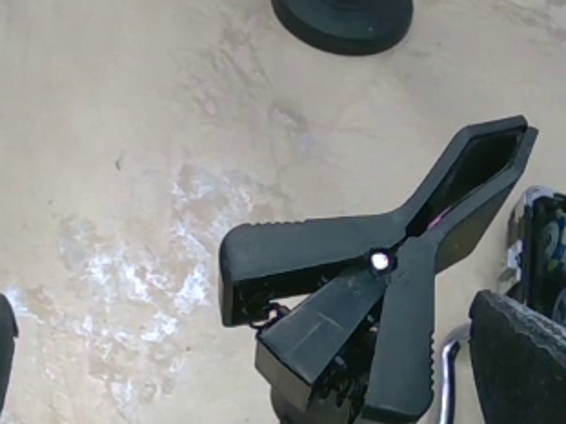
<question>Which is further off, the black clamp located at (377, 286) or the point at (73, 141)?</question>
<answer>the point at (73, 141)</answer>
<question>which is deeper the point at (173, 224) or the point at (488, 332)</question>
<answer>the point at (173, 224)</answer>
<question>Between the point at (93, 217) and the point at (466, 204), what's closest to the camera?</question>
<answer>the point at (466, 204)</answer>
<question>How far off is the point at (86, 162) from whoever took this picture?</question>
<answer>19.5 inches</answer>
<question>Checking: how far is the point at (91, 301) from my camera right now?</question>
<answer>17.5 inches</answer>
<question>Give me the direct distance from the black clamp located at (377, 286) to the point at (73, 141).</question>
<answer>15.0 inches</answer>
